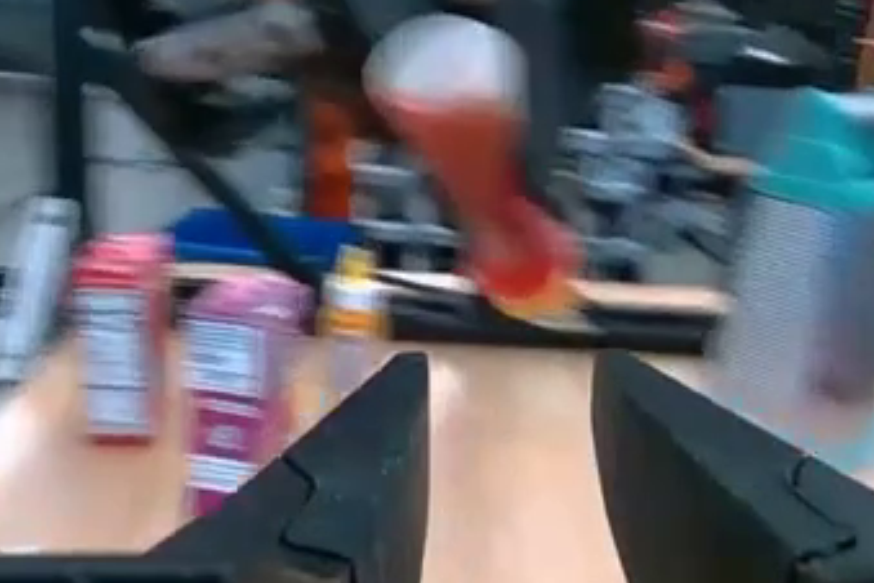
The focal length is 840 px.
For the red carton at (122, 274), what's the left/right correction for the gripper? 19.1 cm to the left, roughly.
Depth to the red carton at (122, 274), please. 49.4 cm or so.
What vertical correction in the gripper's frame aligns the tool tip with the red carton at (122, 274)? It's 13.6 cm down in the gripper's frame.
